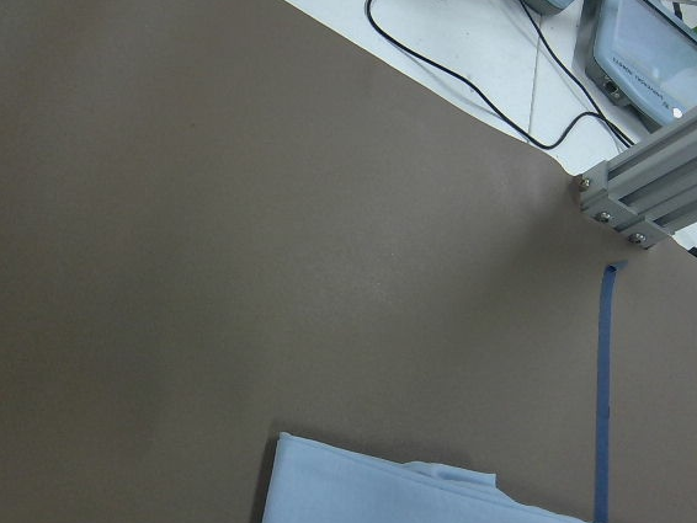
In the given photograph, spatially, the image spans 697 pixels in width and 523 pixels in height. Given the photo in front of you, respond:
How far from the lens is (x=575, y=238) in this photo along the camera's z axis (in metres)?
0.389

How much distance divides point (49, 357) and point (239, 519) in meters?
0.097

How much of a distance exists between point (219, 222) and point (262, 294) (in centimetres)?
4.0

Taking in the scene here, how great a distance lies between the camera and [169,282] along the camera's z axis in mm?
248

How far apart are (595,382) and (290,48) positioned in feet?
0.881

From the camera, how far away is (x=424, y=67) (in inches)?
22.05

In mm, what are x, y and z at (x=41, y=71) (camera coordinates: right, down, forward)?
(-139, -86, 257)

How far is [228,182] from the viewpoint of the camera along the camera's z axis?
0.923 feet

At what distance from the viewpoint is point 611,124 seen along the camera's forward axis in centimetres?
67.4

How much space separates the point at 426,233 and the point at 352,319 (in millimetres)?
77

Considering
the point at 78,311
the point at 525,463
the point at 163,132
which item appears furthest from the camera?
the point at 525,463

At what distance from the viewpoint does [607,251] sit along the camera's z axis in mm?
399

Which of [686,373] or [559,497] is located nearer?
[559,497]

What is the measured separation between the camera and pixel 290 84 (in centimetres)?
32.5

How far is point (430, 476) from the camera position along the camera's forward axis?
0.270 meters

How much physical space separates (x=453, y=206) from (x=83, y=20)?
0.728 ft

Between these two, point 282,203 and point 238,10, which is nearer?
point 282,203

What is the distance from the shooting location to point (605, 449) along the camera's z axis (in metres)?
0.330

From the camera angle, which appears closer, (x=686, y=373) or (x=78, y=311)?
(x=78, y=311)

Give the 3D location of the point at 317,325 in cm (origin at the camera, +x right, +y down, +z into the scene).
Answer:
(-1.5, 3.1, 27.4)

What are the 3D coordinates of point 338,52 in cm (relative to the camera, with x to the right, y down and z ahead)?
(-0.7, -12.8, 35.3)

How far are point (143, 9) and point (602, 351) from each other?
1.084 feet

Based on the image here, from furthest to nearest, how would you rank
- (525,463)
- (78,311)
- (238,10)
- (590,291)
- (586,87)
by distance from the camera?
(586,87) > (590,291) > (238,10) > (525,463) > (78,311)
